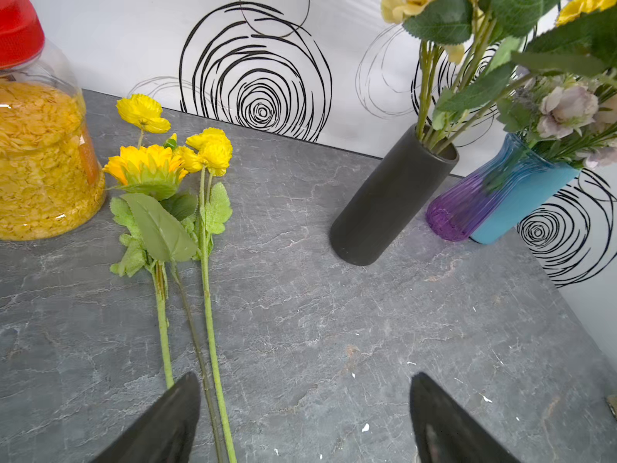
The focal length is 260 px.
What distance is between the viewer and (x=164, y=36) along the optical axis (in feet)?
1.46

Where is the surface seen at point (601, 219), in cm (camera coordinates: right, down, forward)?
(71.1, -2.7, 63.2)

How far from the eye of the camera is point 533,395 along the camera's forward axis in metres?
0.43

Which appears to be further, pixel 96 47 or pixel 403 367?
pixel 96 47

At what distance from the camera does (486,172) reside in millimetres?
502

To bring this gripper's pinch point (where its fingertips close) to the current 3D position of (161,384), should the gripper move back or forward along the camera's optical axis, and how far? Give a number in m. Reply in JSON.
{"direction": "forward", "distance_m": 0.166}

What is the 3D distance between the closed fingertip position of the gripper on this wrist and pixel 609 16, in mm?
231

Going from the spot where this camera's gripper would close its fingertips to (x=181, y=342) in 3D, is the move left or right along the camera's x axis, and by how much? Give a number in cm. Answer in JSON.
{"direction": "left", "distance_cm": 14.2}

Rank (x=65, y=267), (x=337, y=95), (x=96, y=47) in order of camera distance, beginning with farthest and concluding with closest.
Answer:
(x=337, y=95) → (x=96, y=47) → (x=65, y=267)

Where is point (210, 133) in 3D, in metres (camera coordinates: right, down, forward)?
(-0.169, -0.159, 0.450)

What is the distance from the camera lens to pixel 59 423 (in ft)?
0.73

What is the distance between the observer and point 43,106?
0.22 metres

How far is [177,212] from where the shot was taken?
1.117ft

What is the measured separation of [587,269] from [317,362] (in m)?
0.76

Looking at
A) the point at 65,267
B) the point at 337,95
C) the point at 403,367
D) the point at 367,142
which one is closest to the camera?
the point at 65,267

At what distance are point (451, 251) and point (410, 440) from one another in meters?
0.38

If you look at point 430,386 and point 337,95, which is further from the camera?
point 337,95

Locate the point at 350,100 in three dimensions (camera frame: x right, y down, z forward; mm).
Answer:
(96, -280, 594)

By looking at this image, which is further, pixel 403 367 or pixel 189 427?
pixel 403 367

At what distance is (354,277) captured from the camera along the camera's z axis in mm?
431

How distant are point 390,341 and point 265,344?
192 millimetres

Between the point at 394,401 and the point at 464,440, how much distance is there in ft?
1.08

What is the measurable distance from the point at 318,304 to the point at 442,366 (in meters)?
0.21

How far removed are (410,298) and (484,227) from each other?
0.28m

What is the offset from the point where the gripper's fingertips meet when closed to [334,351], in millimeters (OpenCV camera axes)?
(35, 100, 254)

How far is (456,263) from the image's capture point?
55.7cm

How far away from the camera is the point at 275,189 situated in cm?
47.9
